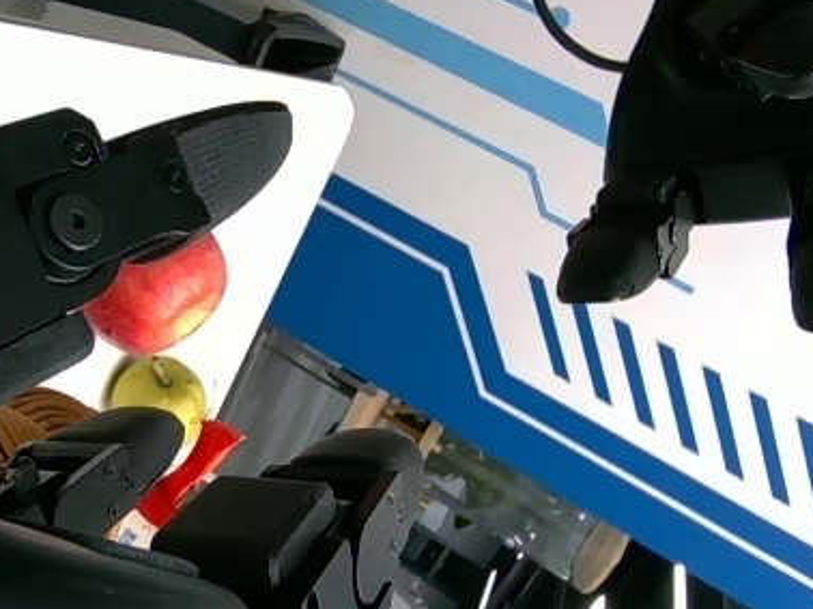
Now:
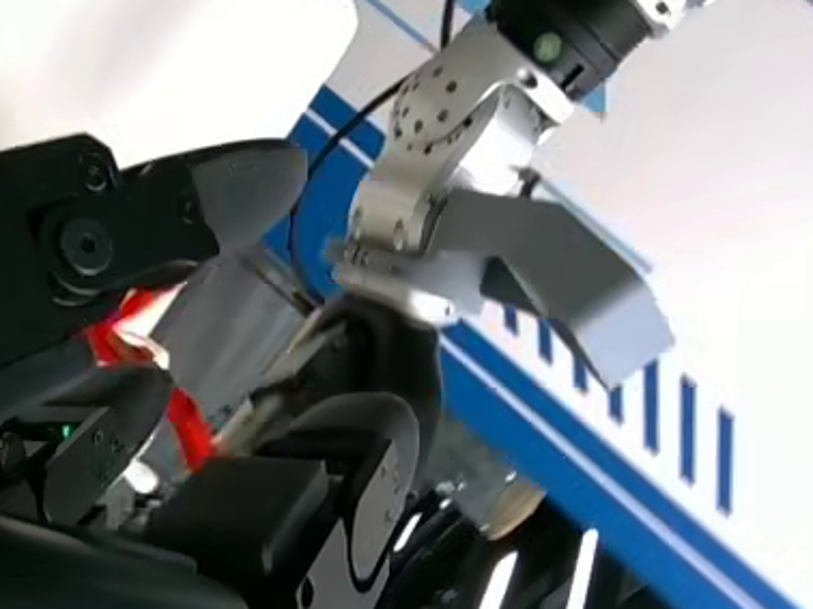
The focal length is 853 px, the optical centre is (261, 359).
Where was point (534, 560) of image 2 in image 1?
[622, 600]
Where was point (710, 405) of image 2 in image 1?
[787, 418]
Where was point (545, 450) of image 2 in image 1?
[620, 491]
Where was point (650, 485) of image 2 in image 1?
[742, 510]
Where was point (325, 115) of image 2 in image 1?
[342, 204]
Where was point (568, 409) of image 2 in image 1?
[639, 447]
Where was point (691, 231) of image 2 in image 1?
[727, 246]
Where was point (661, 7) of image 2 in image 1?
moved
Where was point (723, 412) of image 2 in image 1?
[802, 422]
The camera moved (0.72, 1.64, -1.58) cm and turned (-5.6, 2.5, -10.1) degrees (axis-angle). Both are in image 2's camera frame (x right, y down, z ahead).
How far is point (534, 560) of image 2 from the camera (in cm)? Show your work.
In image 1: (622, 600)
Lens distortion: small
Without the rotation = (622, 600) rotated by (5.6, -2.5, 10.1) degrees = (532, 563)
Disparity in y = 563 - 560 = 3 px, too small to triangulate
Depth by eye ≈ 377.2 cm
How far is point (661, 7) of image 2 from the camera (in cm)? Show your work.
In image 1: it moved, so can't triangulate
Depth by eye ≈ 34.4 cm
